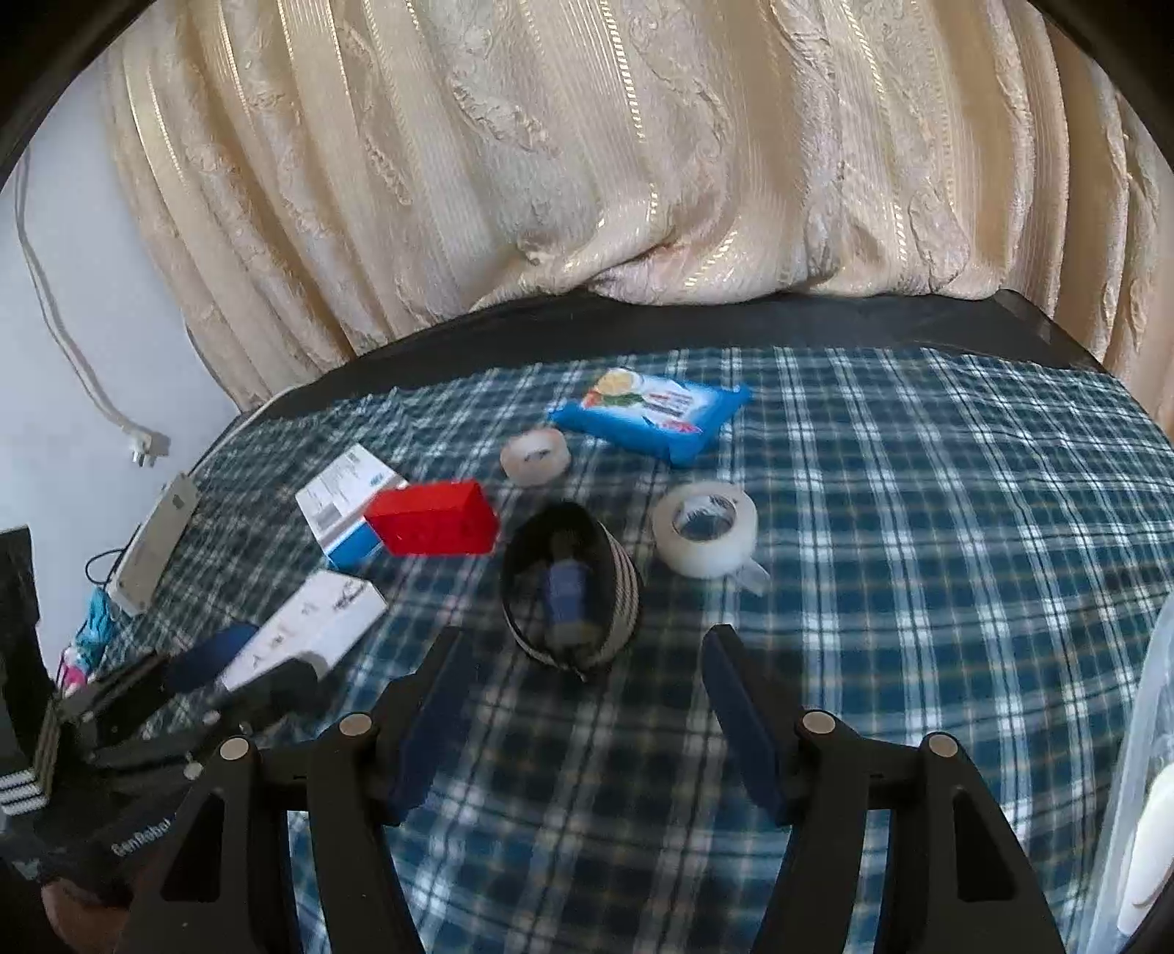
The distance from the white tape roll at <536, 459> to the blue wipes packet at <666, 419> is 3 in.
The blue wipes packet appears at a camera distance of 9 in.
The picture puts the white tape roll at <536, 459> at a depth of 10 in.
